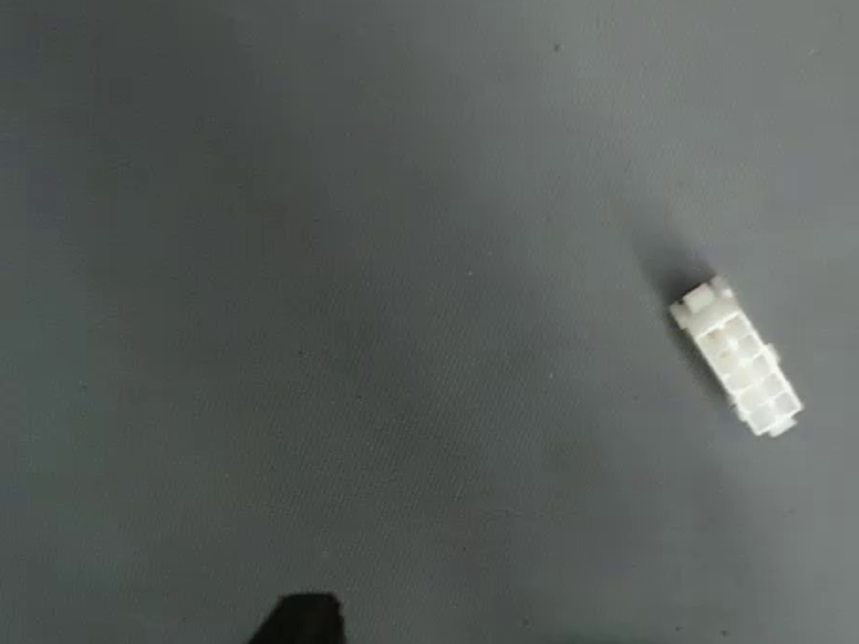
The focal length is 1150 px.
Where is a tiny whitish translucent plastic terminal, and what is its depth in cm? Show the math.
Pixel: (767, 402)
Edges: (695, 290), (787, 429)
Size in pixels = √((787 − 695)² + (429 − 290)²) = 167 px
Real size ≈ 3.0 cm
Depth = focal length × real size ÷ size in pixels = 1150 × 3.0 ÷ 167 = 20.7 cm
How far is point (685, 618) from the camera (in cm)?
15.6
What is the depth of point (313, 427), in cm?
22.5
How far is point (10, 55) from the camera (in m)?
0.207
